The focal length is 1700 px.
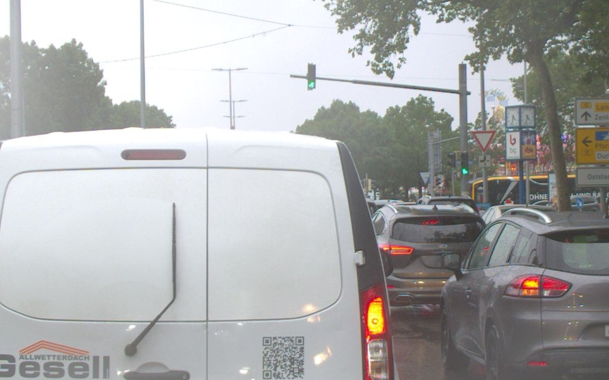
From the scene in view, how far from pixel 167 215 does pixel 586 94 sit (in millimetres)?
38650

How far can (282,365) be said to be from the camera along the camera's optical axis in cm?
600

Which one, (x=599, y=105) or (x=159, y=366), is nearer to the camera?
(x=159, y=366)

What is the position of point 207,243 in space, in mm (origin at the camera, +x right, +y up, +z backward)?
(-343, -189, -6021)

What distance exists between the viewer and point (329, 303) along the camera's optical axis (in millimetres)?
6064

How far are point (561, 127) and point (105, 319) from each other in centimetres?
3874

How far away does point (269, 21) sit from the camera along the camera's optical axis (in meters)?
5.95

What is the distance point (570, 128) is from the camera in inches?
1895

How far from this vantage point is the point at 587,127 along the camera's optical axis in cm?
4368

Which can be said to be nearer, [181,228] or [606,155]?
[181,228]

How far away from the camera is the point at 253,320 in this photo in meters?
6.01

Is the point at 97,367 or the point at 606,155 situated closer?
the point at 97,367

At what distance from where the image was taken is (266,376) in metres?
6.02

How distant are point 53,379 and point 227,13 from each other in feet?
4.64

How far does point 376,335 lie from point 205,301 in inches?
24.4

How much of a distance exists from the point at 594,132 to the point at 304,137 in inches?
1510

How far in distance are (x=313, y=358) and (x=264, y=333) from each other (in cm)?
20

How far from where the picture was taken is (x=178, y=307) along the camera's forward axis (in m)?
6.02

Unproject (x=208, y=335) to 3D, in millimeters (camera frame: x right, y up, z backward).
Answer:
(-340, -509, -5998)

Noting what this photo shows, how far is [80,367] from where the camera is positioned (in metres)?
5.98

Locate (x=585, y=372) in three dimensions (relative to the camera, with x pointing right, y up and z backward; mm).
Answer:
(1965, -1272, -11961)
